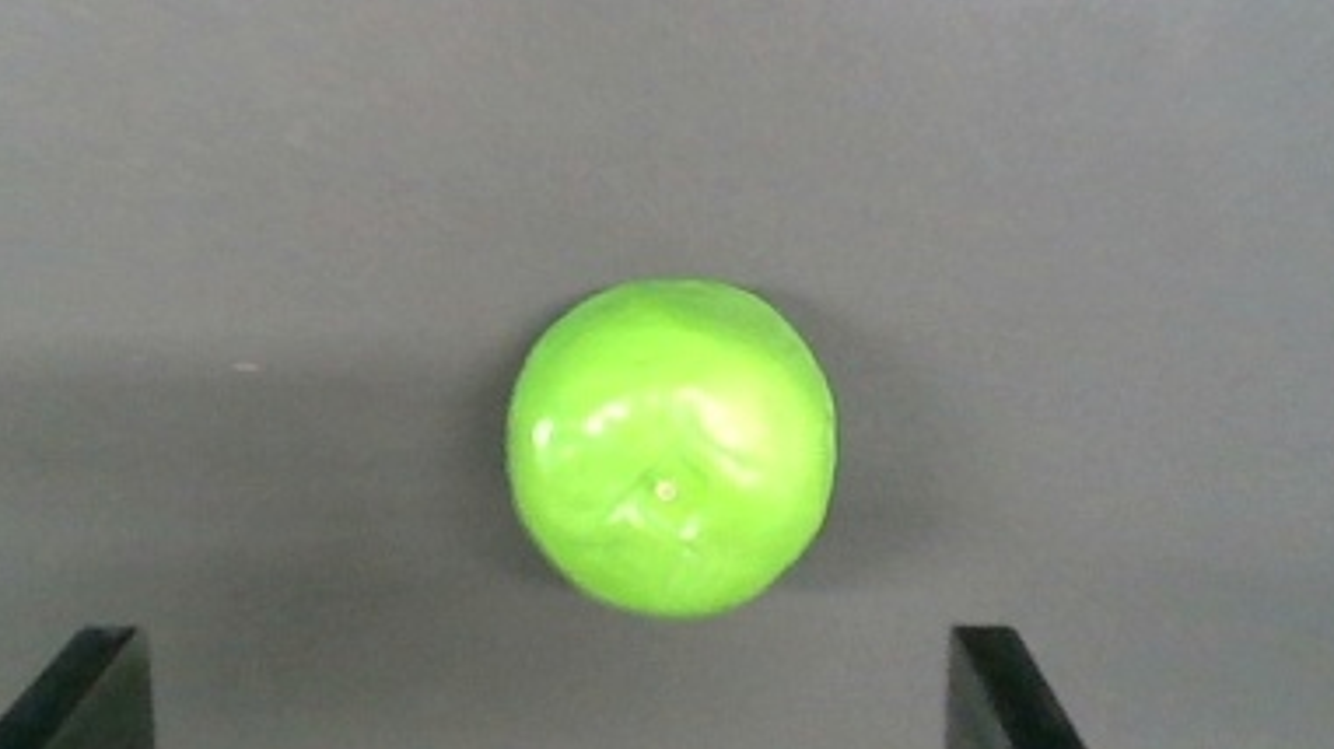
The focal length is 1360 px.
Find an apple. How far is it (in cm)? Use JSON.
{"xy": [674, 449], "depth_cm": 28.7}
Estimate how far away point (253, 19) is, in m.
0.354
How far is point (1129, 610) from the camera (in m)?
0.355
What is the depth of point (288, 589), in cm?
36.8
